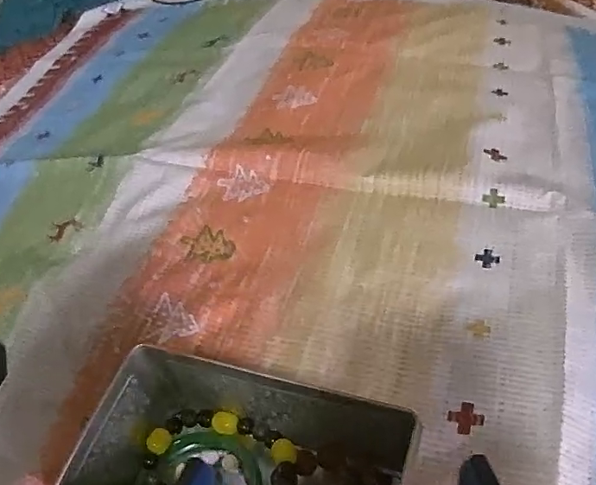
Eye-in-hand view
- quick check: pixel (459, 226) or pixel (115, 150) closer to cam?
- Pixel (459, 226).
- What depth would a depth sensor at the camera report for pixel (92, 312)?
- 34.2 cm.
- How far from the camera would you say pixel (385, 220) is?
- 37.4 cm.
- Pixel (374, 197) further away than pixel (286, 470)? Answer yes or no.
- Yes.
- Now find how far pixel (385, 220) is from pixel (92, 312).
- 21.3 cm.
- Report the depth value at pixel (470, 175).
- 39.4 cm.
